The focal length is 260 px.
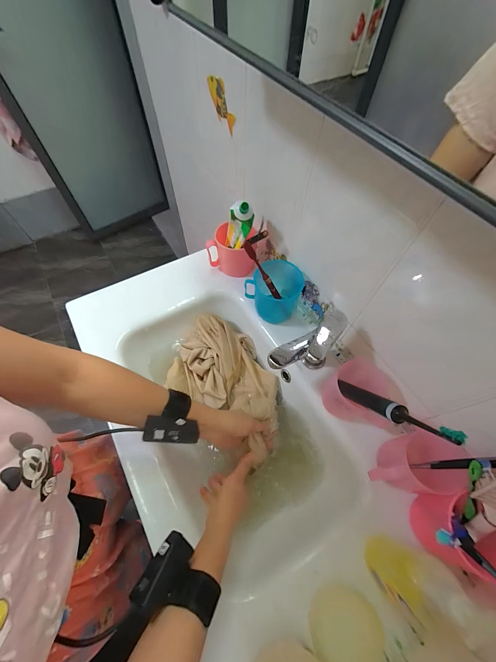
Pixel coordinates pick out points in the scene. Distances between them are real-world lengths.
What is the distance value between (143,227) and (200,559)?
1955mm

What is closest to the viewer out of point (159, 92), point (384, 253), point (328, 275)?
point (384, 253)

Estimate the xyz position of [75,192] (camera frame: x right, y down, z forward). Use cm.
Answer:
(-104.0, -82.2, 159.3)

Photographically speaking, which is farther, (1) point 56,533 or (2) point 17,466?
(1) point 56,533

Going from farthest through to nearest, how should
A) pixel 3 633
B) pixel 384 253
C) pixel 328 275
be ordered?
pixel 328 275, pixel 384 253, pixel 3 633

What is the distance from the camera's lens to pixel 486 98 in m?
0.382

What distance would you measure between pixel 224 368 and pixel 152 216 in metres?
1.715

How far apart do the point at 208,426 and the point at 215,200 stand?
1.315 m

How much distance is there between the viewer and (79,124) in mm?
1263

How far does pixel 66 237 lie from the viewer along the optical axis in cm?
179.6

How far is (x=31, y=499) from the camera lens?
0.194 meters

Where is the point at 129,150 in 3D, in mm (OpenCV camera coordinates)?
(-610, -919, 1382)

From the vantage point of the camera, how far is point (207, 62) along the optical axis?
74.5 cm

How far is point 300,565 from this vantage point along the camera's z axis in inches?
14.74

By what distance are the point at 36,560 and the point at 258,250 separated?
0.649 m

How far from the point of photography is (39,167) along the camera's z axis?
149.0 centimetres

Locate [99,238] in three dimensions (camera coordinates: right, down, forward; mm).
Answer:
(-1027, -627, 1813)

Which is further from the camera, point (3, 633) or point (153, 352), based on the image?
point (153, 352)

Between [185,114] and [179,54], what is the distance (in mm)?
254

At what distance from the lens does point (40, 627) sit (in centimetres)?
16.7

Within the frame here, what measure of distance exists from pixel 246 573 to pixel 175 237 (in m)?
1.972

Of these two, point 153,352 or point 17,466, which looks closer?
point 17,466

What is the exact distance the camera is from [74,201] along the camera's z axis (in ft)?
5.419
